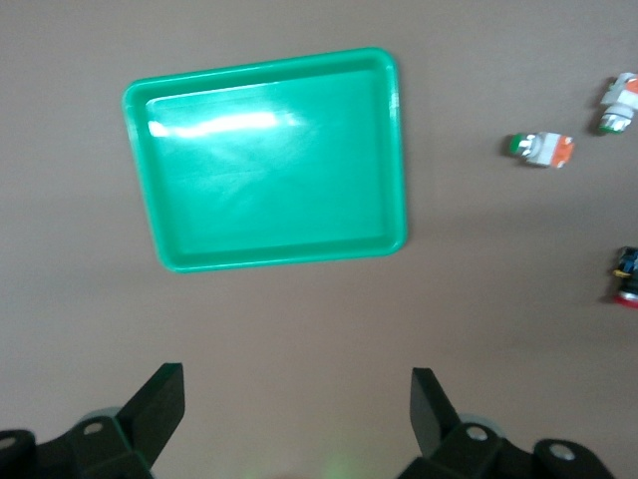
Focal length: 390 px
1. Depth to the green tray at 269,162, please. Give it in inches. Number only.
20.0
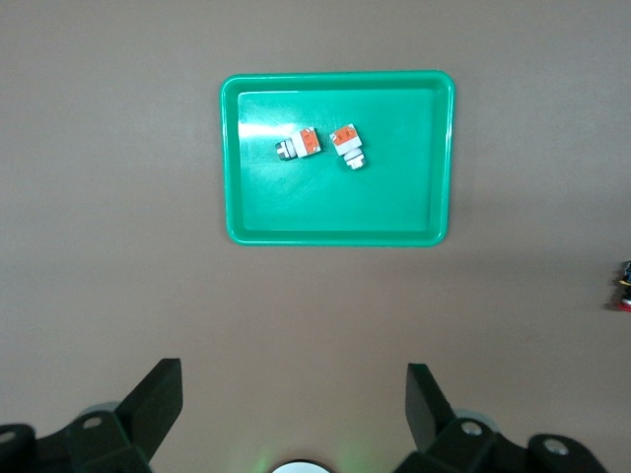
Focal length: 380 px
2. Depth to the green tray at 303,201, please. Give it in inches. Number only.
23.7
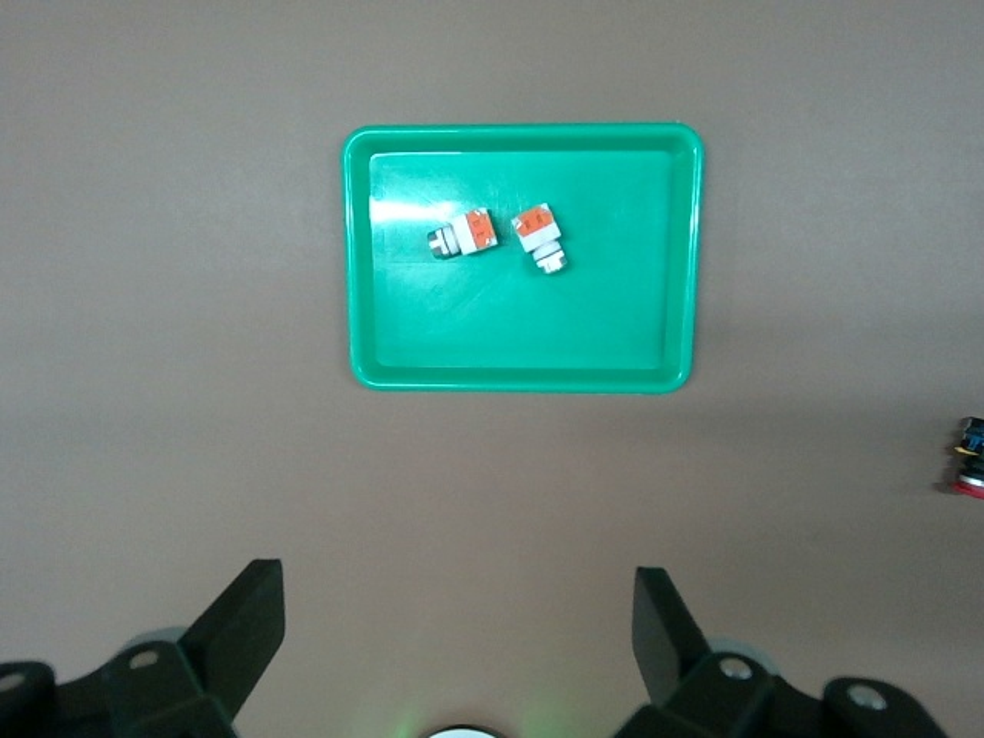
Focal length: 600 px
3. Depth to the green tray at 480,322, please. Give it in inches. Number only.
23.9
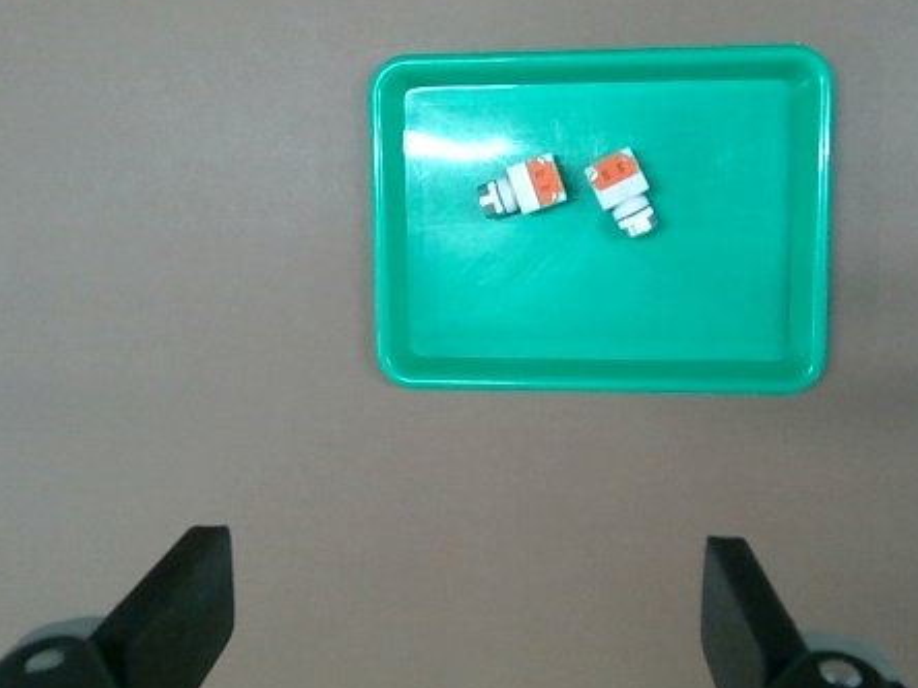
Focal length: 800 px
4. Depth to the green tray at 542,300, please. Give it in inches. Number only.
24.7
